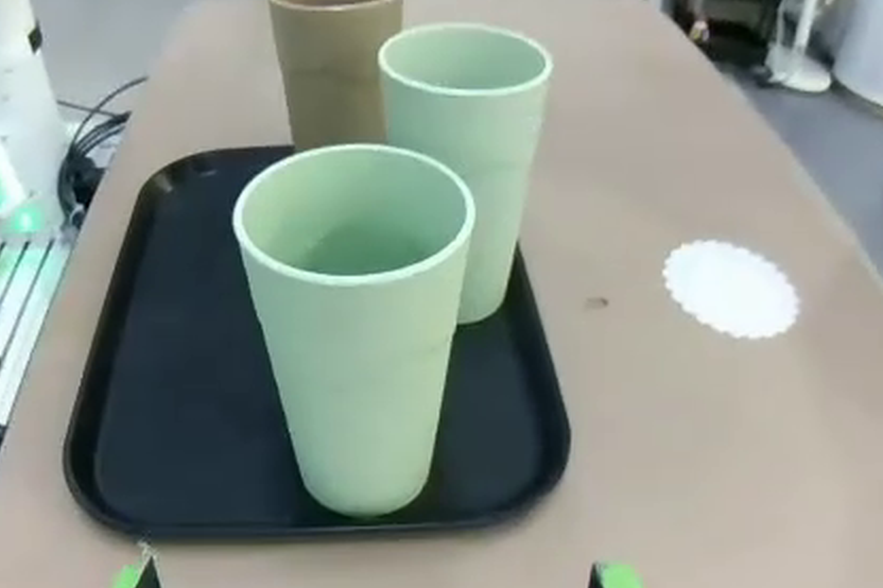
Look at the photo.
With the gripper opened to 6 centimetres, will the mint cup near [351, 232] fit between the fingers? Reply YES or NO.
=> NO
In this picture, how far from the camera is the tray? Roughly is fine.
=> 40 centimetres
